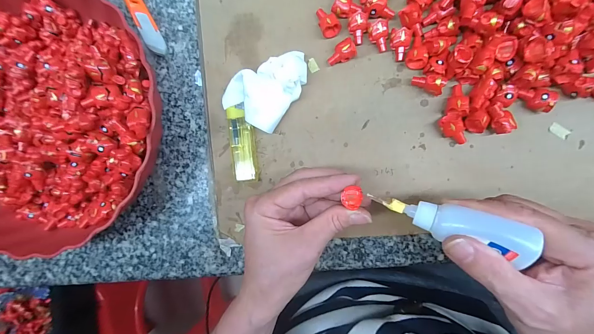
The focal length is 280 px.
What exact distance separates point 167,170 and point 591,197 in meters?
0.37

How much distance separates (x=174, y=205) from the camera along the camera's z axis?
0.28 meters

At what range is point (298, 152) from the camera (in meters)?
0.26

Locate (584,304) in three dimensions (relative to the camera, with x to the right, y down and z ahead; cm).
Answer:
(15.3, 7.3, 15.0)

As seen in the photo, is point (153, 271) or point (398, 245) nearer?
point (398, 245)

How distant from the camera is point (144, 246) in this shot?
28.7cm

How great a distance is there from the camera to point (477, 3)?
206 mm

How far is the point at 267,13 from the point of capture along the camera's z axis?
26.1 centimetres

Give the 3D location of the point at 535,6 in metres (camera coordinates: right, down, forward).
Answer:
(0.172, -0.116, 0.203)

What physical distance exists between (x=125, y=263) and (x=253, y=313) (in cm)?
16.5

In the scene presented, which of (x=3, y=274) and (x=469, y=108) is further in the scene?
(x=3, y=274)

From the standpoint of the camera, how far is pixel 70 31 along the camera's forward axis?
26.8 centimetres

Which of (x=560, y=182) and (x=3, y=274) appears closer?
(x=560, y=182)

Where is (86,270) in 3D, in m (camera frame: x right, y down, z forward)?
(-0.222, 0.109, 0.296)

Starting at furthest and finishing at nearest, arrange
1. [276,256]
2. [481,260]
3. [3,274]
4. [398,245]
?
[3,274] → [398,245] → [276,256] → [481,260]

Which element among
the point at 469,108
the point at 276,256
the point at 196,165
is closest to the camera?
the point at 276,256

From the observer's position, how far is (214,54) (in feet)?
0.88

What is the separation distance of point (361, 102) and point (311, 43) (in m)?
0.07

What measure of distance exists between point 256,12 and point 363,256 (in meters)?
0.25

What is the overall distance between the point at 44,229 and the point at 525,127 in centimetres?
44.5

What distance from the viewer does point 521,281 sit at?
0.15 meters

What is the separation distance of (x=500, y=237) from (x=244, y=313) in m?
0.18

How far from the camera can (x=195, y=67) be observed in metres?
0.28
